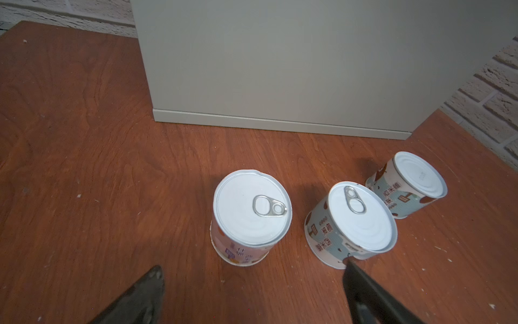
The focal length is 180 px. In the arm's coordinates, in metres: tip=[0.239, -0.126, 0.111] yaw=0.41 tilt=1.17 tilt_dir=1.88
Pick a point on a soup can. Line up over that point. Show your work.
Soup can: at (251, 222)
Where the gripper would land: (228, 301)
Offset right in the image ≈ 0.009 m
Offset up in the image ≈ 0.048 m
Image right, in the arm's axes = (cos(yaw), sin(yaw)) = (cos(0.41), sin(0.41)) = (0.917, 0.399)
Image up, in the arm's axes = (-sin(yaw), cos(yaw)) = (-0.399, 0.917)
Move = offset right × image right + offset up × image up = 0.009 × (0.917, 0.399) + 0.048 × (-0.399, 0.917) = (-0.011, 0.048) m
New position = tip + move = (0.239, -0.126) + (-0.011, 0.048) = (0.228, -0.078) m
Length of the move = √((-0.011)² + 0.048²) = 0.049 m
Lined up before the move (within 0.02 m)? 0.049 ≥ 0.02, so no
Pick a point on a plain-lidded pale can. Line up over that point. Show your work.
Plain-lidded pale can: at (407, 184)
Where the gripper would land: (228, 301)
Offset right in the image ≈ 0.222 m
Offset up in the image ≈ 0.117 m
Image right, in the arm's axes = (cos(yaw), sin(yaw)) = (cos(0.41), sin(0.41)) = (0.917, 0.399)
Image up, in the arm's axes = (-sin(yaw), cos(yaw)) = (-0.399, 0.917)
Move = offset right × image right + offset up × image up = 0.222 × (0.917, 0.399) + 0.117 × (-0.399, 0.917) = (0.157, 0.196) m
New position = tip + move = (0.239, -0.126) + (0.157, 0.196) = (0.396, 0.070) m
Length of the move = √(0.157² + 0.196²) = 0.251 m
Lined up before the move (within 0.02 m)? 0.251 ≥ 0.02, so no
